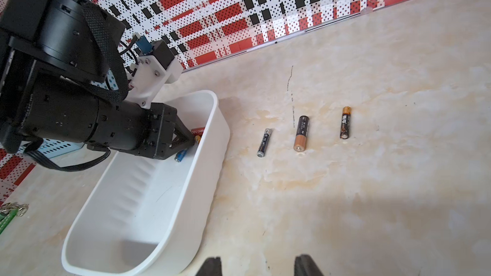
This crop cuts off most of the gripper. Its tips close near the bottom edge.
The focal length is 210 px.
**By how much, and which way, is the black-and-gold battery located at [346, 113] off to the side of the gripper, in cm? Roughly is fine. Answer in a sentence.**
To be in line with the black-and-gold battery located at [346, 113], the fingertips should slide 12 centimeters right.

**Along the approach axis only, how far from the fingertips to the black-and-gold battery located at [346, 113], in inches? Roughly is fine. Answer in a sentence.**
The fingertips would draw even with the black-and-gold battery located at [346, 113] after a forward move of 8 inches.

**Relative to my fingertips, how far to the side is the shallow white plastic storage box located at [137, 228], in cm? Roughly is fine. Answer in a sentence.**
The lateral move that lines the hand up with the shallow white plastic storage box located at [137, 228] is 17 centimeters left.

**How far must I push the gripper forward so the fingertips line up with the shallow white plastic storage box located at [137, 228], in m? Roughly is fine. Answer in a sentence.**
Counting only the direction the gripper points, the shallow white plastic storage box located at [137, 228] is ahead of the jaw tips by 0.16 meters.

